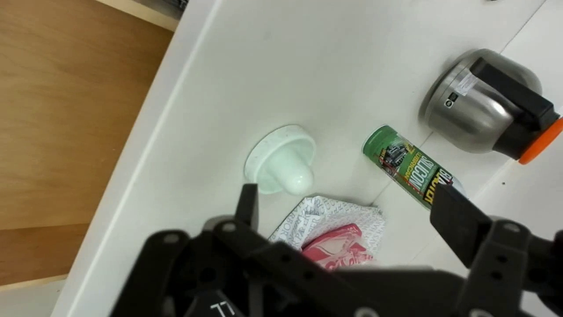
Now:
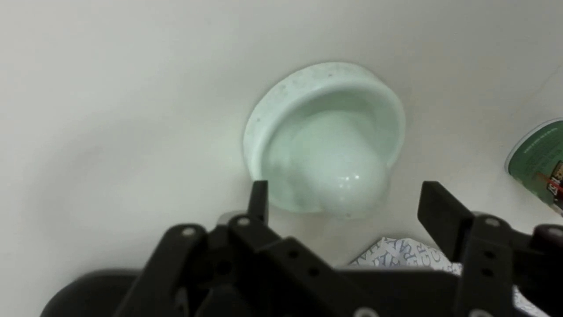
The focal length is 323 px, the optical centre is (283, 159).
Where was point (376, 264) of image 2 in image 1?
[303, 212]
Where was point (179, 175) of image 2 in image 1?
[215, 186]
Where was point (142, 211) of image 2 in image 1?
[195, 206]
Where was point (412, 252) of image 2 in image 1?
[321, 203]
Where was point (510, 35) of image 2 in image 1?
[355, 100]
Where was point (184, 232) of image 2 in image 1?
on the gripper
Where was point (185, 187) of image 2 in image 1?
[216, 191]
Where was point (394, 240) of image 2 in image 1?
[311, 198]
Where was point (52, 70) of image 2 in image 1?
[179, 153]
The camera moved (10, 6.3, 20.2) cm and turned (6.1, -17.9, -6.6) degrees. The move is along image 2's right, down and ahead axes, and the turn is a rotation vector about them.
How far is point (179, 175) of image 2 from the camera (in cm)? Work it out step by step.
Match in image 1: (215, 186)
Lens distortion: small
With the camera's turn undone = (215, 186) rotated by (-6.1, 17.9, 6.6) degrees = (312, 218)
Parallax in x = 312 − 179 = 133 px
Pixels from centre = 312 − 283 = 29 px
Depth = (focal length × move right − pixels from centre × move ahead) ÷ parallax = (323 × 10 − 29 × 20.2) ÷ 133 = (3230 − 585.8) ÷ 133 = 2644.2 ÷ 133 = 19.9 cm
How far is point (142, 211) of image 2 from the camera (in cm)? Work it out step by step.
Match in image 1: (195, 206)
Lens distortion: small
With the camera's turn undone = (195, 206) rotated by (-6.1, 17.9, 6.6) degrees = (291, 235)
Parallax in x = 291 − 142 = 149 px
Pixels from centre = 291 − 283 = 8 px
Depth = (focal length × move right − pixels from centre × move ahead) ÷ parallax = (323 × 10 − 8 × 20.2) ÷ 149 = (3230 − 161.6) ÷ 149 = 3068.4 ÷ 149 = 20.6 cm
